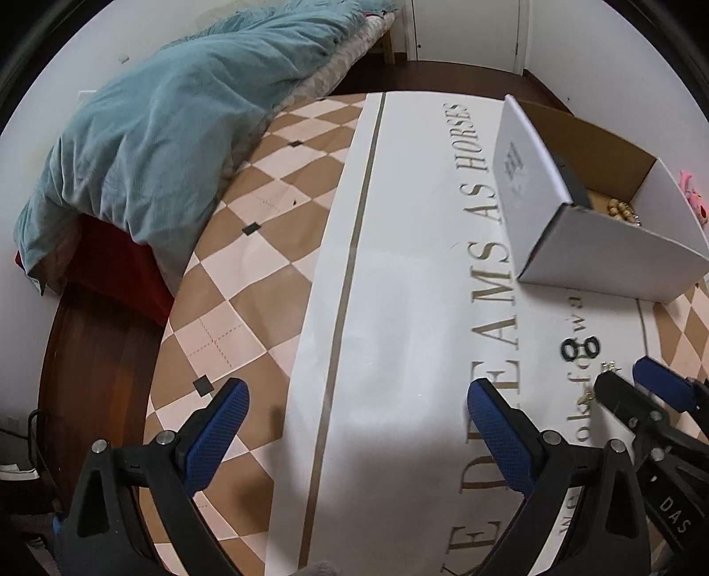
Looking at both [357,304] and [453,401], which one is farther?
[357,304]

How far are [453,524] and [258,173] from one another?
303mm

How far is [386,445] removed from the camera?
0.120m

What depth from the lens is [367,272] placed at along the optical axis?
16.3 centimetres

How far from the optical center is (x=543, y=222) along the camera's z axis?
0.343ft

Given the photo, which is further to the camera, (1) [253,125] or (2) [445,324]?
(1) [253,125]

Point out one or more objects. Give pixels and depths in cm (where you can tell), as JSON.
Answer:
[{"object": "rings", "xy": [587, 348]}, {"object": "white lettered runner", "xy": [399, 266], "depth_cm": 16.2}, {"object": "box", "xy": [589, 222]}, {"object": "teal duvet", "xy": [177, 111], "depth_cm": 15.3}]

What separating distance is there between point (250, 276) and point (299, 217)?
57mm

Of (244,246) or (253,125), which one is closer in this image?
(244,246)

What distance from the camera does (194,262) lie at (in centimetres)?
19.1

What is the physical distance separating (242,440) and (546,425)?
0.168 metres

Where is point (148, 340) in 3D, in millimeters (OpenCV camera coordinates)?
(-689, 130, 703)

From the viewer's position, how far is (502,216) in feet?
0.554

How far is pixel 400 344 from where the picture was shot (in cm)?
14.2

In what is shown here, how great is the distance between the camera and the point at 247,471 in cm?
12.1

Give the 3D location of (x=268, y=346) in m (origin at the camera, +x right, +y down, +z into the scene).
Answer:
(-0.051, 0.026, 0.151)

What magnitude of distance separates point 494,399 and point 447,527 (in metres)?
0.076

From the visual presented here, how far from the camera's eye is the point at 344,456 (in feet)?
0.395
